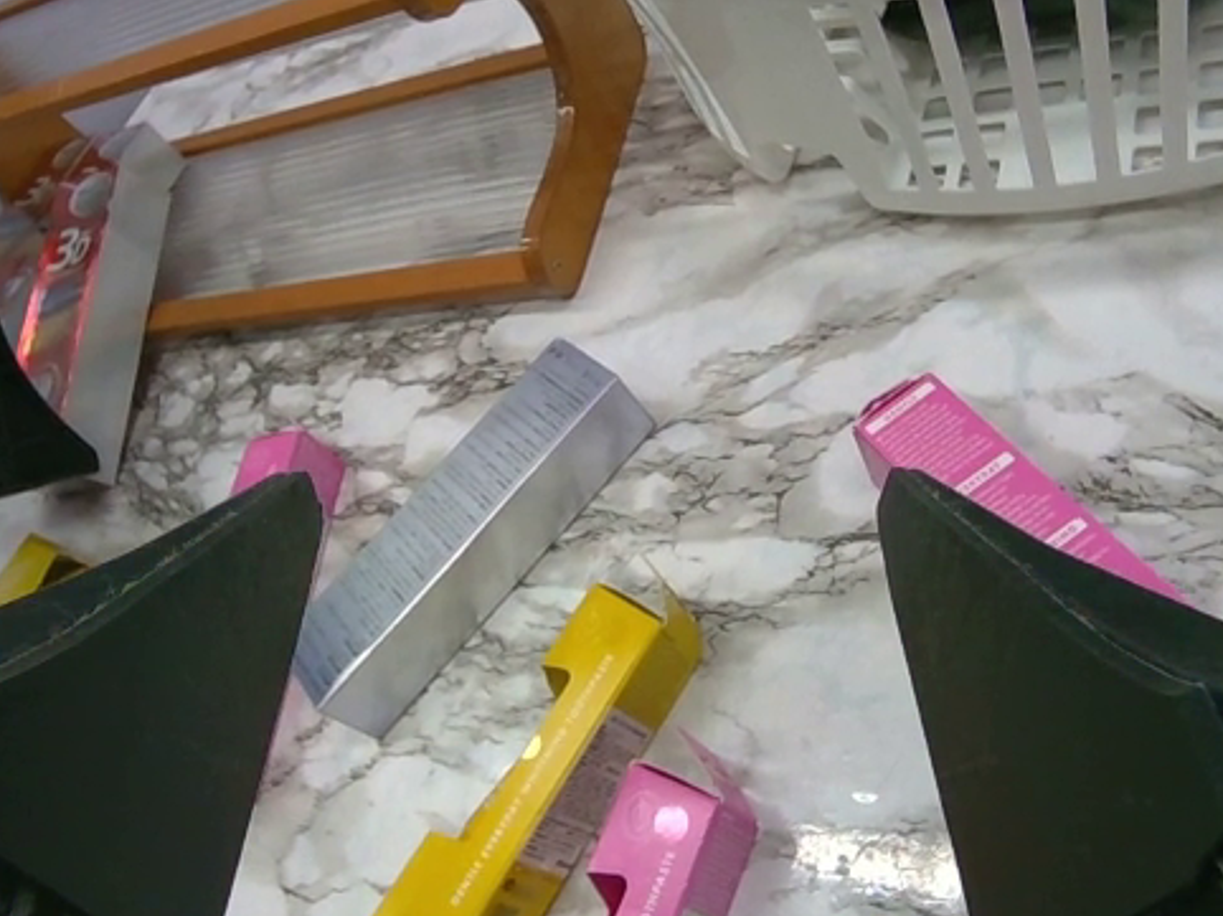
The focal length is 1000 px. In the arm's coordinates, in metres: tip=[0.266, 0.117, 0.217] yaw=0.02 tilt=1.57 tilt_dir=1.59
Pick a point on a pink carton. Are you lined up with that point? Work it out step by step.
Pink carton: pixel (673, 843)
Where the gripper would land if lowered straight down: (909, 834)
Offset right in the image: about -0.059 m
Offset up in the image: about -0.004 m
Image right, in the arm's axes = (cos(yaw), sin(yaw)) = (cos(0.02), sin(0.02)) = (1.000, 0.020)
Image up, in the arm's axes = (-sin(yaw), cos(yaw)) = (-0.020, 1.000)
Move = offset right * image right + offset up * image up = -0.059 * (1.000, 0.020) + (-0.004) * (-0.020, 1.000) = (-0.059, -0.005) m
New position = tip + move = (0.266, 0.117) + (-0.059, -0.005) = (0.207, 0.112) m
Length of the move = sqrt((-0.059)^2 + (-0.005)^2) = 0.059 m
Lined up (within 0.02 m)? 0.059 >= 0.02, so no
